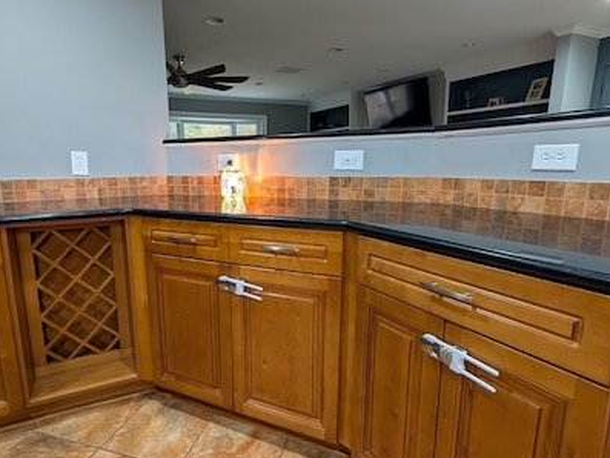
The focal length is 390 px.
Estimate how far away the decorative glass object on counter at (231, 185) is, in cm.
177.6
